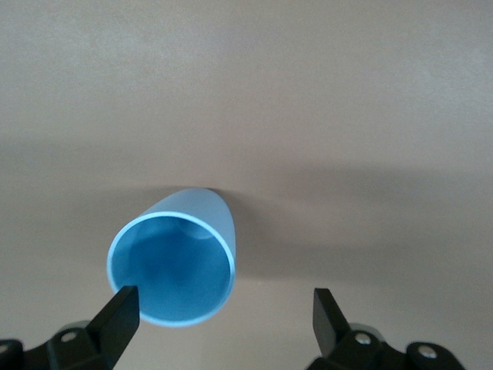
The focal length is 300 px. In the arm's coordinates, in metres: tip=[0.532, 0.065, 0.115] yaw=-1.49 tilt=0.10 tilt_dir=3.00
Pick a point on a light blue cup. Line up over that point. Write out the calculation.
Light blue cup: at (175, 252)
Spot straight below the gripper: (231, 277)
Error right in the image: about -0.055 m
Error up in the image: about -0.017 m (measured in the arm's xy plane; from this camera angle, the point appears above the landing spot)
Image right, in the arm's axes = (cos(yaw), sin(yaw)) = (cos(-1.49), sin(-1.49)) = (0.081, -0.997)
Image up, in the arm's axes = (-sin(yaw), cos(yaw)) = (0.997, 0.081)
Move = error right * image right + error up * image up = -0.055 * (0.081, -0.997) + (-0.017) * (0.997, 0.081) = (-0.021, 0.053) m
Goal = tip + move = (0.532, 0.065) + (-0.021, 0.053) = (0.511, 0.118) m
Length of the move = sqrt((-0.021)^2 + 0.053^2) = 0.057 m
Already lined up (within 0.02 m)? 0.057 >= 0.02, so no
